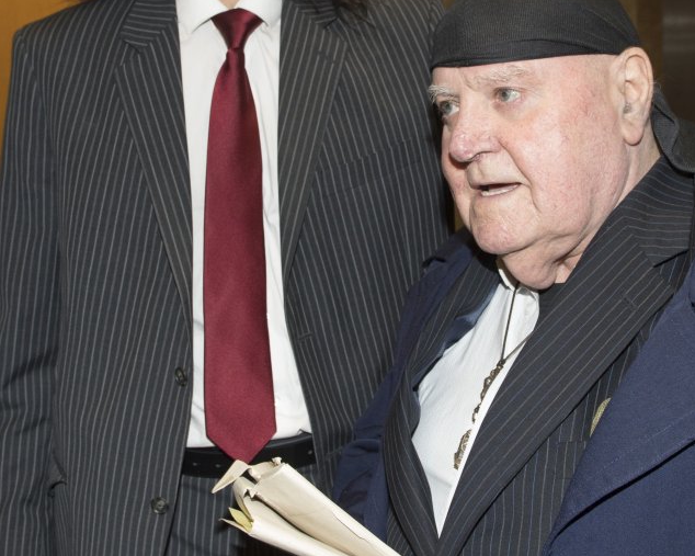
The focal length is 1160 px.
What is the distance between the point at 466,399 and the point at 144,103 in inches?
30.7

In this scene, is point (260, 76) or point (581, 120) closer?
point (581, 120)

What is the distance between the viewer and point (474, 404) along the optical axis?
173 cm

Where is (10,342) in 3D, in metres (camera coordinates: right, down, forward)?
(-0.59, 0.11, 2.08)

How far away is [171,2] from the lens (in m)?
2.14

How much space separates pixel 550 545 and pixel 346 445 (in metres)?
0.64

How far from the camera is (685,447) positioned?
1.32m

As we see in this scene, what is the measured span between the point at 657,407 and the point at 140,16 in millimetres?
1256

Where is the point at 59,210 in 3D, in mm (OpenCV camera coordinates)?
(-505, -120, 2061)

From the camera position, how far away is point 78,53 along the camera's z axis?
2.10 m

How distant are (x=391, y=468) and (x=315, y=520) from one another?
34 cm

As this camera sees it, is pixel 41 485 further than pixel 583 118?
Yes

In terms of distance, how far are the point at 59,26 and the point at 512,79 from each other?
0.99 meters

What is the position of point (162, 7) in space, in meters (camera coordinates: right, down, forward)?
(-0.34, -0.50, 2.13)

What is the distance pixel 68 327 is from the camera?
6.71 feet

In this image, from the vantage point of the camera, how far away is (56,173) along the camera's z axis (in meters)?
2.07

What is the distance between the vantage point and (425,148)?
2118mm

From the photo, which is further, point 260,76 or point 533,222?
point 260,76

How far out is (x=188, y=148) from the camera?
6.67 ft

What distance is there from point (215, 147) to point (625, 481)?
3.26ft

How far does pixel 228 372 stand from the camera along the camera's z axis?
1926 mm
